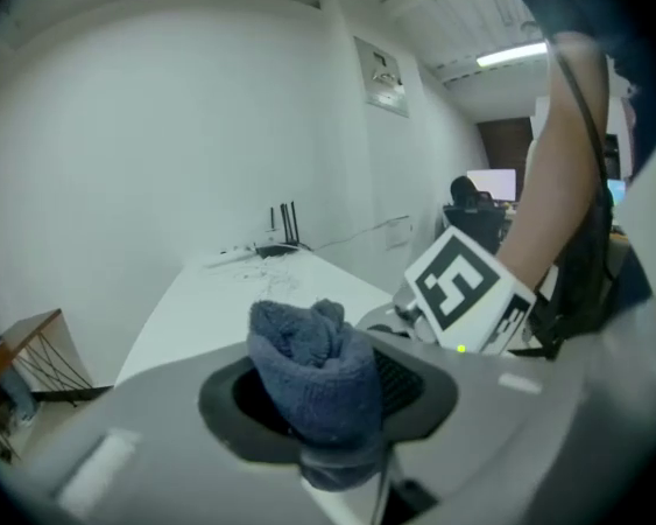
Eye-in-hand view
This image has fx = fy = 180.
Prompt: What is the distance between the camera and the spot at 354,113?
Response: 85.0 cm

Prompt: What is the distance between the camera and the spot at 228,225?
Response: 81.9 cm

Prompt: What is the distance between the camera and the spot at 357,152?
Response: 94.8 cm

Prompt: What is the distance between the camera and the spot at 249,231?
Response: 88.5 cm

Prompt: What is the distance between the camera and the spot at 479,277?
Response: 9.0 cm

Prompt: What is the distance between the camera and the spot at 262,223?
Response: 91.0 cm

